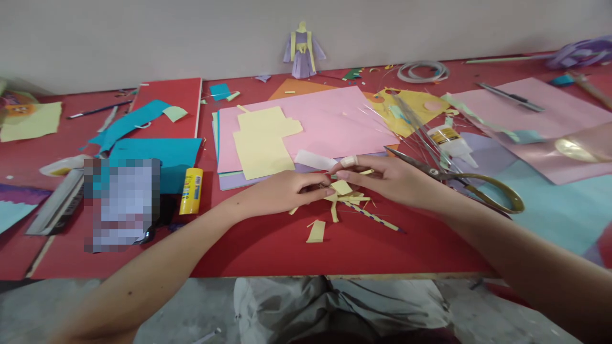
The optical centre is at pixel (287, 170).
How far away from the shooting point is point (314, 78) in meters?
0.367

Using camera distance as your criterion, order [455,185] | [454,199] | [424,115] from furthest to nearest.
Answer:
[424,115], [455,185], [454,199]

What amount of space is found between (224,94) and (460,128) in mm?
499

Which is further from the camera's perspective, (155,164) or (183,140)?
(183,140)

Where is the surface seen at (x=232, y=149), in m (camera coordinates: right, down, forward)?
(-0.105, -0.054, 0.289)

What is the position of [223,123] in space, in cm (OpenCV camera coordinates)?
(-13.7, -13.4, 32.0)

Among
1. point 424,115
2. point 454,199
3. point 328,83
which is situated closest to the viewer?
point 454,199

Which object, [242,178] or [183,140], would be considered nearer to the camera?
[242,178]

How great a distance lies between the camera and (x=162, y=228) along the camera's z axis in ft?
0.735

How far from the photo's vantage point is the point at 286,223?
0.221 meters

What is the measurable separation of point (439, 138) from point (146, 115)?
1.880 feet

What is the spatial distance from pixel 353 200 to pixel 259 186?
14.0 centimetres

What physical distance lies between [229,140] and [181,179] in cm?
13.0

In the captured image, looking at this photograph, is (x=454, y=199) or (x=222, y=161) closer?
(x=454, y=199)

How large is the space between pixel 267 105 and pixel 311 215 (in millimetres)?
308

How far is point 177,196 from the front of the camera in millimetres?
257

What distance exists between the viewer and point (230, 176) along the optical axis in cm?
26.3

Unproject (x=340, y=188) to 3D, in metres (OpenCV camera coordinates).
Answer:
(0.071, 0.033, 0.203)

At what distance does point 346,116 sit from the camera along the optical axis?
0.300 m

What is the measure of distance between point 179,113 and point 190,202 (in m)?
0.268

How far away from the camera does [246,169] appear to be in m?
0.264

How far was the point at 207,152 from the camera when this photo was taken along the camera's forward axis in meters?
0.296

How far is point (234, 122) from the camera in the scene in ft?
1.034
